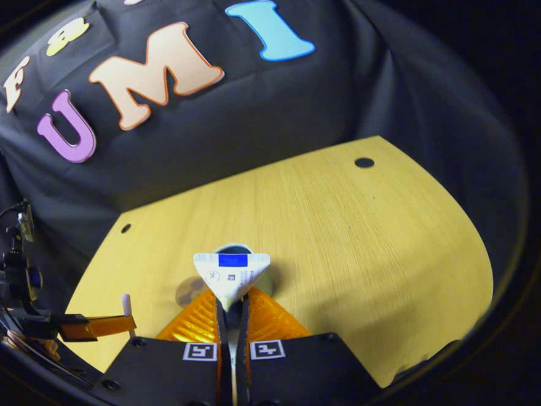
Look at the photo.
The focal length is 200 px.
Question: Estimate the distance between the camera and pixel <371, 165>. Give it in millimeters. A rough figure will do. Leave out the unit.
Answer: 488

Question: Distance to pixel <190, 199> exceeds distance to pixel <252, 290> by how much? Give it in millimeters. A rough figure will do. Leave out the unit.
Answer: 520

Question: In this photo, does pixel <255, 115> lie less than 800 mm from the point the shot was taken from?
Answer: yes

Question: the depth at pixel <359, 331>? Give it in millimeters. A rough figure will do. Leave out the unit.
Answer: 200

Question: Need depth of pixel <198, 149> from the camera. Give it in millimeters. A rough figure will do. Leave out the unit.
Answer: 587

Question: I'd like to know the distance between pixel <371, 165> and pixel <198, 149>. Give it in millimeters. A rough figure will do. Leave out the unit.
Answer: 523

